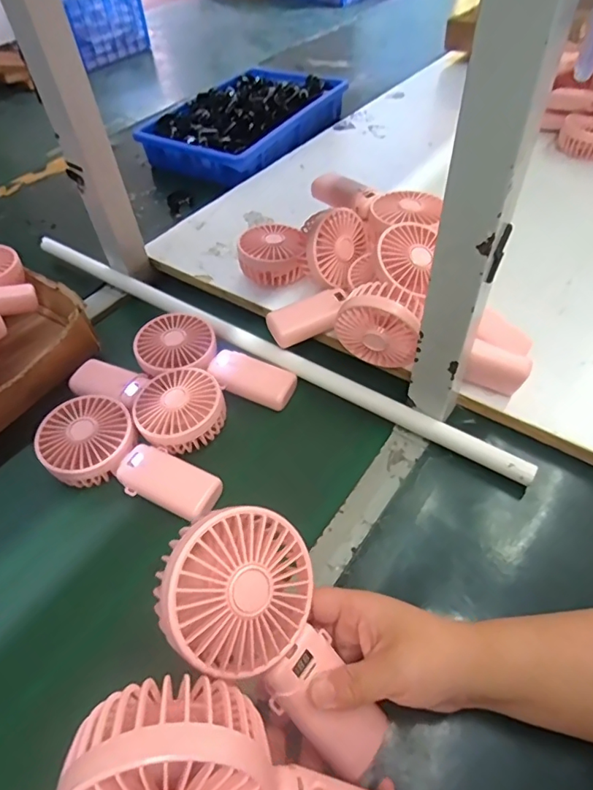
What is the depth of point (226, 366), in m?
0.518
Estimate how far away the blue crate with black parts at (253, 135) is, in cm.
88.6
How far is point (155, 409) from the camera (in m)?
0.500
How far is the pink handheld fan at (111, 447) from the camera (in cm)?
46.0
